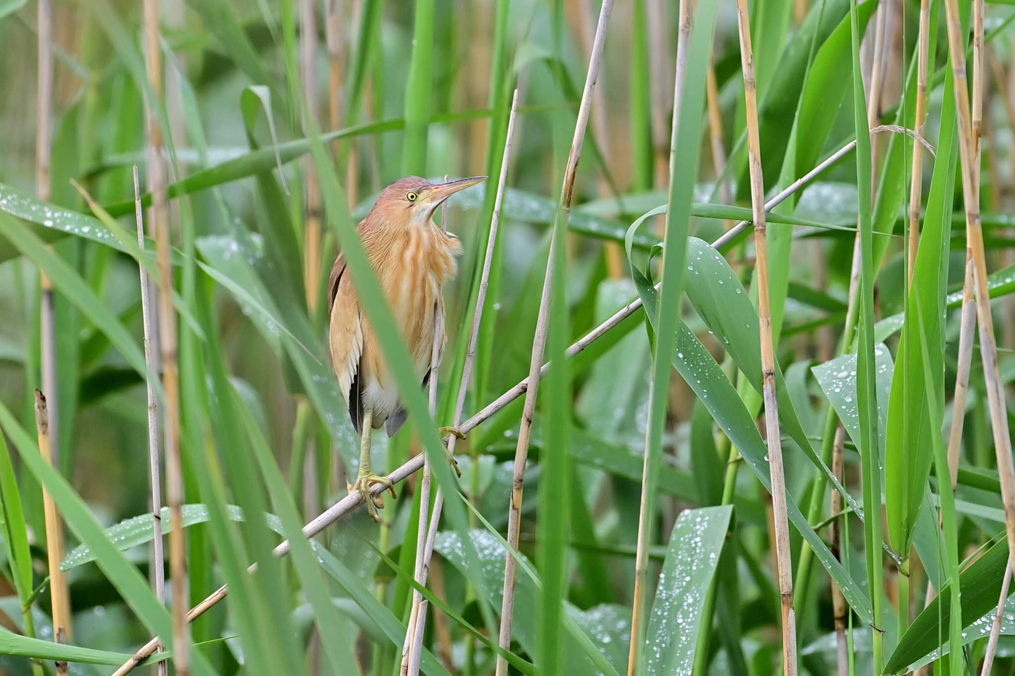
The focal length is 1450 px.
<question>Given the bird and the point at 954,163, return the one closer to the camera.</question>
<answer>The point at 954,163.</answer>
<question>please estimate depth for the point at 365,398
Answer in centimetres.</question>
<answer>About 127 centimetres.</answer>
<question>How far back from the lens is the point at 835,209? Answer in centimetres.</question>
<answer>About 133 centimetres.</answer>
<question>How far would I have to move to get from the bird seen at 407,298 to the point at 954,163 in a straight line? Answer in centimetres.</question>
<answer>About 49 centimetres.</answer>
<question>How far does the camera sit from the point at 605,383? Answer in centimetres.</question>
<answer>About 147 centimetres.</answer>
